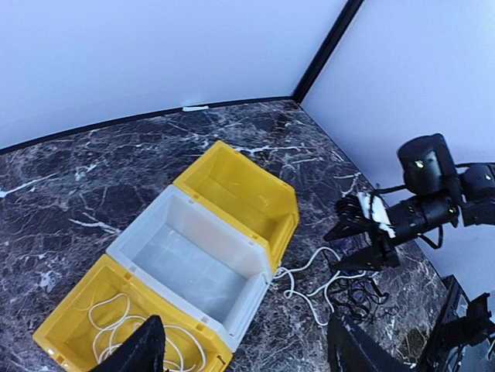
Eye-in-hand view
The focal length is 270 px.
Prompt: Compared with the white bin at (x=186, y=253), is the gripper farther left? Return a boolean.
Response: False

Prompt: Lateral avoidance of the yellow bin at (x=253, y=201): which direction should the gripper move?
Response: Left

